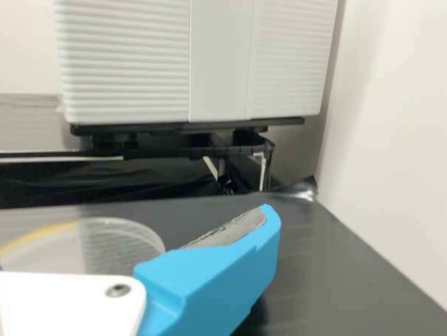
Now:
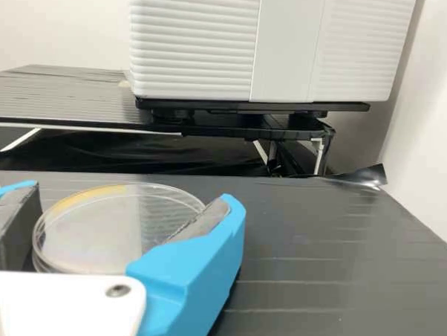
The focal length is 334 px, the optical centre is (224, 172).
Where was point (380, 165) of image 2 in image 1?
[312, 176]
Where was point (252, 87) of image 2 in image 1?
[190, 107]
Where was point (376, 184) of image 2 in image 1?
[310, 195]
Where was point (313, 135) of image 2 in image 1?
[255, 150]
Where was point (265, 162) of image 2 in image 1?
[216, 178]
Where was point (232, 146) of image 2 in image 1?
[182, 164]
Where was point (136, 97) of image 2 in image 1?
[71, 124]
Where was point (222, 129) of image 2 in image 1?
[165, 150]
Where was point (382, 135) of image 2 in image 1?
[318, 146]
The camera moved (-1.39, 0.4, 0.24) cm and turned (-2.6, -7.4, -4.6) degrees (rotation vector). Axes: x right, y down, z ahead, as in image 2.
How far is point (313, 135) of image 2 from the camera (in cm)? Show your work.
Match in image 1: (255, 150)
Lens distortion: small
Without the rotation = (255, 150) rotated by (2.6, 7.4, 4.6) degrees = (302, 138)
Parallax in x = 302 - 313 = -11 px
Pixels from centre = 302 - 224 = 78 px
Depth = (focal length · move right - pixels from centre · move ahead) / parallax = (334 · (-1.39) - 78 · 0.24) / (-11) = (-464.26 - 18.72) / (-11) = -482.98 / (-11) = 43.9 cm
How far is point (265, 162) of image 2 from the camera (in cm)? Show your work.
Match in image 1: (216, 178)
Lens distortion: small
Without the rotation = (216, 178) rotated by (2.6, 7.4, 4.6) degrees = (259, 164)
Parallax in x = 259 - 265 = -6 px, too small to triangulate
Depth ≈ 76.7 cm
